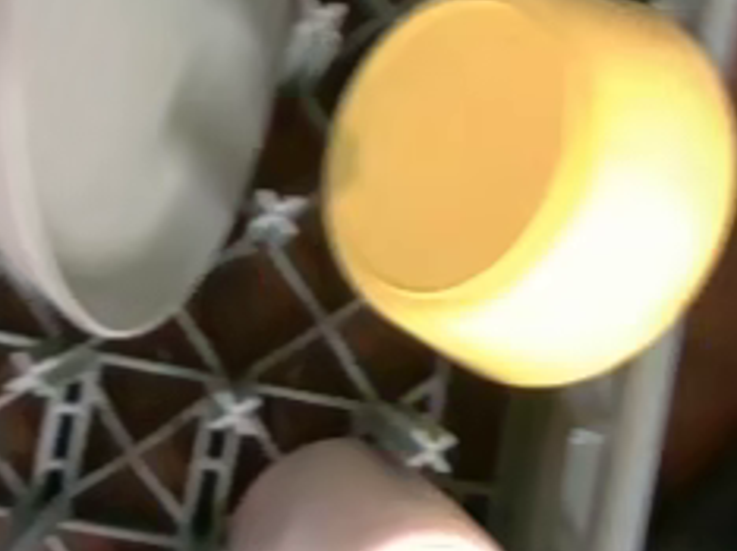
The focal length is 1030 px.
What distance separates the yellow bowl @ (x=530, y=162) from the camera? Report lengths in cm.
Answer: 25.3
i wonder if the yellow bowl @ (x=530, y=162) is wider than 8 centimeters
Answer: Yes
